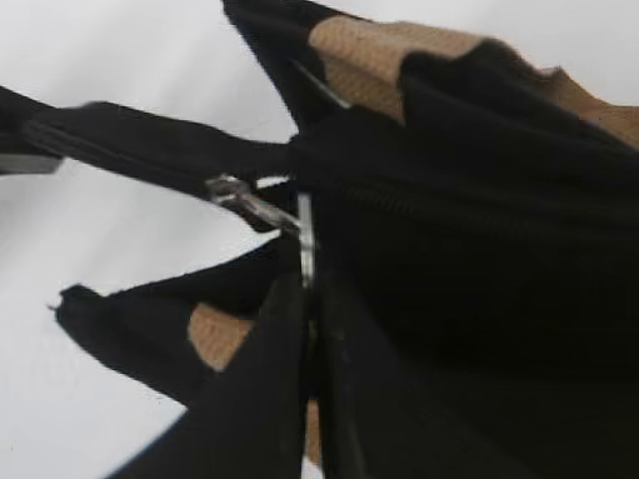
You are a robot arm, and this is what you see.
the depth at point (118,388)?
34.7 centimeters

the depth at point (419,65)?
13.8 centimeters

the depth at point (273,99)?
36.3 centimeters

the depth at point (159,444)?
6.9 centimeters

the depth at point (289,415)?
7.6 centimeters

